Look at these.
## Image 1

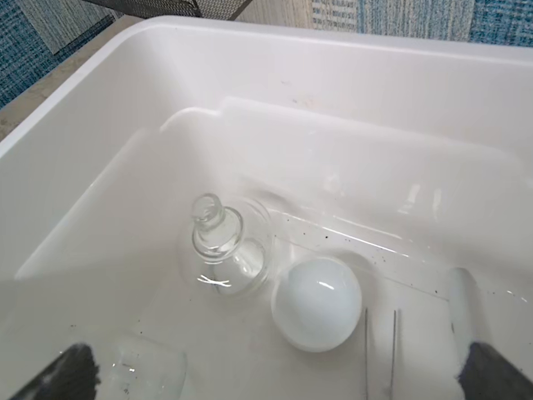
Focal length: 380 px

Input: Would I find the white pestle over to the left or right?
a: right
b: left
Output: a: right
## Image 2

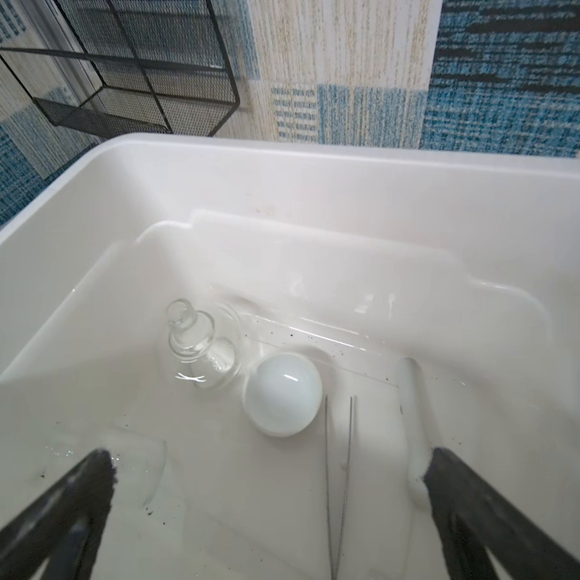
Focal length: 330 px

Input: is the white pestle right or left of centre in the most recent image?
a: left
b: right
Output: b: right
